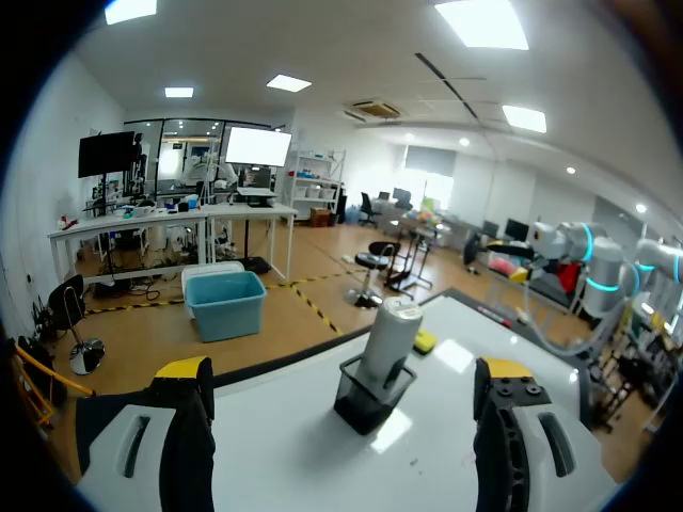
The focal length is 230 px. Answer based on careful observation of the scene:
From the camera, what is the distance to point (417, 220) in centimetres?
224.4

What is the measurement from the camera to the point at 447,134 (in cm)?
367.9

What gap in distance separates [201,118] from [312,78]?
3.231m

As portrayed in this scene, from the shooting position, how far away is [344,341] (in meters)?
0.456

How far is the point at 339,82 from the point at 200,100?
10.182 ft

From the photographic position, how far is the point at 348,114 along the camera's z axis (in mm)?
3942

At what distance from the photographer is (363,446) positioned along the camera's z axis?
23.8cm

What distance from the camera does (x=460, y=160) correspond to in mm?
4440

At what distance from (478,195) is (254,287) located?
4.885m

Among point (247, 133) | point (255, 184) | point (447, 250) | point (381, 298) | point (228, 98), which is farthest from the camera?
point (447, 250)

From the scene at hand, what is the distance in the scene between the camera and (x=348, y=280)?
260.8 cm

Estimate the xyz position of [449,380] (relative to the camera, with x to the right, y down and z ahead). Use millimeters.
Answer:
(206, 233, 377)

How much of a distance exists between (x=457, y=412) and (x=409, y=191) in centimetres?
584.8

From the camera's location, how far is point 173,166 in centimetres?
376.2

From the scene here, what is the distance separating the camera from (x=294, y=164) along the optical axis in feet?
14.709

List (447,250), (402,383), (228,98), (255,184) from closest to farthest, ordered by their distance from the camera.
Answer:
(402,383) → (255,184) → (228,98) → (447,250)

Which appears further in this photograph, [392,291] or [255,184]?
[392,291]

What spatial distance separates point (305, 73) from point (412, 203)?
13.677 feet

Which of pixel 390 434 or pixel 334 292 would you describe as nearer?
pixel 390 434

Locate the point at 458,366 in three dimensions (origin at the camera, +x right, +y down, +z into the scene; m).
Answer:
(0.244, 0.225, 0.417)

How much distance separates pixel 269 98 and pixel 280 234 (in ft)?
9.222

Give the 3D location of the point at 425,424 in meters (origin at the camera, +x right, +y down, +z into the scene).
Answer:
(0.125, 0.256, 0.279)

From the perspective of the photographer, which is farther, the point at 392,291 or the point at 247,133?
the point at 392,291
